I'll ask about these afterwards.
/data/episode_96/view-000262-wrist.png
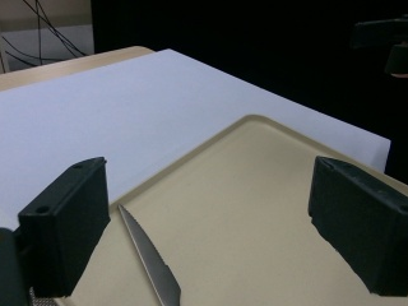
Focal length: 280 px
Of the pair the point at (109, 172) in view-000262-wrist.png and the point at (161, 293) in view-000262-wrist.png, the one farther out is the point at (109, 172) in view-000262-wrist.png.
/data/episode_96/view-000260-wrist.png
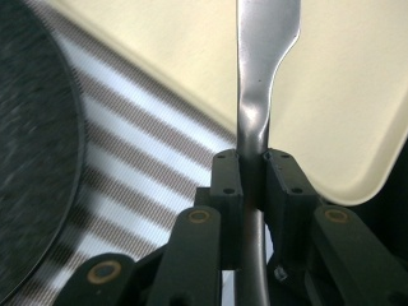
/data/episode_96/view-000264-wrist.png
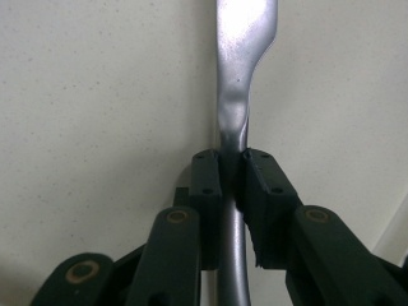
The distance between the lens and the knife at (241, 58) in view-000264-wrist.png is nine centimetres.
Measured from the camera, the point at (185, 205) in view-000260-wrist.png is eighteen centimetres away.
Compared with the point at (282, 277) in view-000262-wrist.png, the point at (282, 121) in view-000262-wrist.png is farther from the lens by twenty-four centimetres.
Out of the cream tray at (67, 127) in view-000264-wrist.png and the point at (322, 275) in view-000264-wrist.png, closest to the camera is the point at (322, 275) in view-000264-wrist.png.
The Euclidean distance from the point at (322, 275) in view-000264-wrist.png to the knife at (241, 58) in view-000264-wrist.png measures six centimetres.
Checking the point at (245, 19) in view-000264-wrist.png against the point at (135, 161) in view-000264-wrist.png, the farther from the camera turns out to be the point at (135, 161) in view-000264-wrist.png.
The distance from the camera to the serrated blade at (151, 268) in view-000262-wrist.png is twenty-three centimetres.
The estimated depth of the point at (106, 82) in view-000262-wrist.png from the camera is forty-eight centimetres.
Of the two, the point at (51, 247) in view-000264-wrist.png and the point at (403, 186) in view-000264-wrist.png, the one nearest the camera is the point at (51, 247) in view-000264-wrist.png.
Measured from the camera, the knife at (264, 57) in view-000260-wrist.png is nine centimetres away.
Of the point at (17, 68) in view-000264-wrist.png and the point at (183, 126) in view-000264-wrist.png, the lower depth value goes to the point at (17, 68) in view-000264-wrist.png.
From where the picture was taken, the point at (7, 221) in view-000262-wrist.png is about twenty-four centimetres away.
